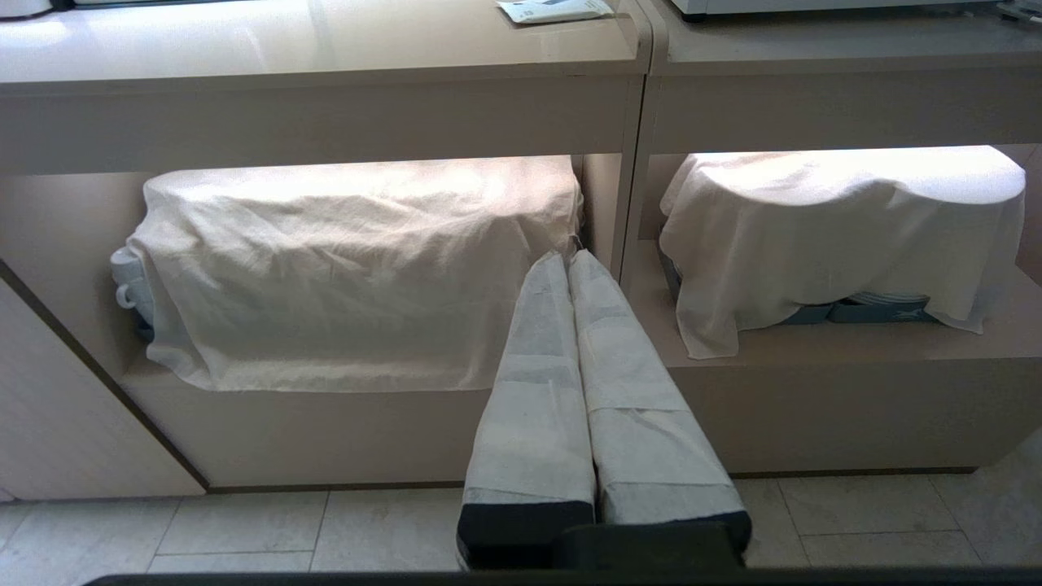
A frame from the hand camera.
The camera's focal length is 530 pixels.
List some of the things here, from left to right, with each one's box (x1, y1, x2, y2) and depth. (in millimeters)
1. white cup: [110, 247, 154, 325]; 862 mm
2. white cloth: [128, 156, 581, 392]; 858 mm
3. white cloth: [661, 146, 1025, 359]; 829 mm
4. blue tray: [828, 300, 937, 323]; 931 mm

